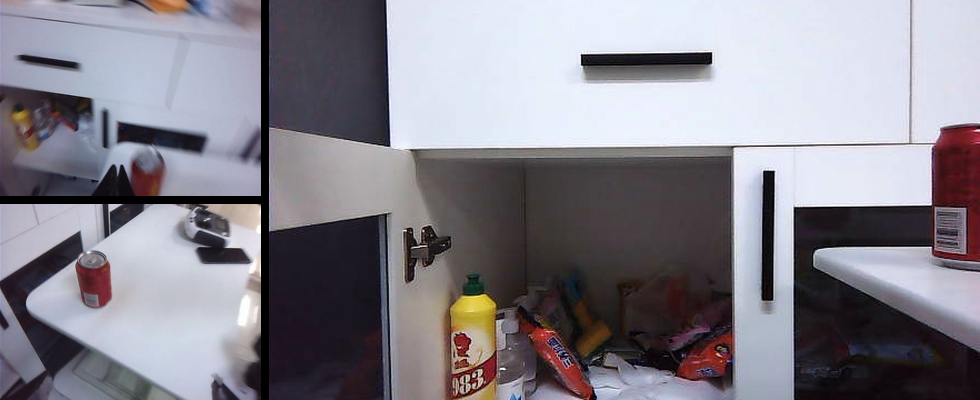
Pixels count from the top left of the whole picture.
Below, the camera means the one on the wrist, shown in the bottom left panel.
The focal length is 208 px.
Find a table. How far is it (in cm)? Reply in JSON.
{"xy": [174, 310], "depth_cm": 47.5}
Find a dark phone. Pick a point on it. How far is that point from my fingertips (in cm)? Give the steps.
Where the fingertips would meet: at (130, 381), depth: about 9.5 cm
Dark phone: at (223, 255), depth: about 63.6 cm
Forward = object depth - fingertip depth = 63.6 - 9.5 = 54.1 cm
Right of the fingertips: about 23.0 cm
Down from the fingertips: about -16.6 cm
Distance = sqrt(forward^2 + right^2 + down^2) = sqrt(54.1^2 + 23.0^2 + (-16.6)^2) = 61.1 cm
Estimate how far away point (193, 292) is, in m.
0.525
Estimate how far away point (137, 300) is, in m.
0.485
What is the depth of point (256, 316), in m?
1.557
